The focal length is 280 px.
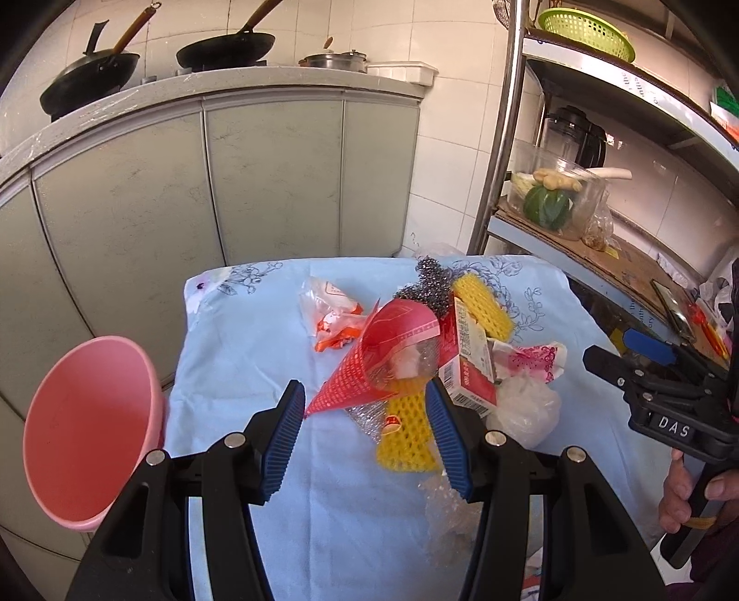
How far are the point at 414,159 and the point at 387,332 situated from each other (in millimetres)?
1006

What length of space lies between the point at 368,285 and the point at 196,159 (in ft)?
1.572

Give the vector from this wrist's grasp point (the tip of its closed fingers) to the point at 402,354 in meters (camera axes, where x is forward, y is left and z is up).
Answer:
(0.088, -0.027, 0.003)

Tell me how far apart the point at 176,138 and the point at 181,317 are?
0.435m

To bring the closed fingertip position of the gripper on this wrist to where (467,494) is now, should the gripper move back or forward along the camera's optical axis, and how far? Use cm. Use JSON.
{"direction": "back", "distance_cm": 6.7}

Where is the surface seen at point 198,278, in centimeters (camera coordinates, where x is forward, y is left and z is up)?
(32.6, 22.3, 4.7)

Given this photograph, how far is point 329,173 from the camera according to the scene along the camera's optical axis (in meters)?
0.746

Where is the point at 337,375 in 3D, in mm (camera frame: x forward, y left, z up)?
(172, 18, -38)

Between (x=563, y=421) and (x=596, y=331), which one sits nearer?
(x=563, y=421)

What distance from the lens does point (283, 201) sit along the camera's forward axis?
688 mm

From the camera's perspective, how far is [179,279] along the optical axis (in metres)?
0.568

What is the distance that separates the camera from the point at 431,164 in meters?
0.955

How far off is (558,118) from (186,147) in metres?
0.855

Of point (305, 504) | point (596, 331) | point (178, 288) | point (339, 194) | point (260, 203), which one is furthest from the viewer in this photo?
point (339, 194)

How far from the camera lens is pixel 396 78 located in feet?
2.420

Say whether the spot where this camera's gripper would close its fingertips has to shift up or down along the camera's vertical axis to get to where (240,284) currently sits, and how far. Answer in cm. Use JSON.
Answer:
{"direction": "up", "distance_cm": 6.9}

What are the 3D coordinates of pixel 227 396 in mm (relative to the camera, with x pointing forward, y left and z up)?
(213, 119, -70)

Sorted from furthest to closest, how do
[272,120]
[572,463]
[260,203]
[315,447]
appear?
[260,203] → [272,120] → [315,447] → [572,463]

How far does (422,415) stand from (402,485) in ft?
0.176

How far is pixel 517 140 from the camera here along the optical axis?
0.421 meters

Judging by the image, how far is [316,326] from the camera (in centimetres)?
26.3

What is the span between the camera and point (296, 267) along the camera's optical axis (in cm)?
34.0

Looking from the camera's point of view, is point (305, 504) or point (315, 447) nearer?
point (305, 504)

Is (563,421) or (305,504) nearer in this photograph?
(305,504)

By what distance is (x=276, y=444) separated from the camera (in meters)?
0.080

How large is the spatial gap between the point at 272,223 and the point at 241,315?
49.8 centimetres

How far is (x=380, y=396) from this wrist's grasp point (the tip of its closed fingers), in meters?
0.038
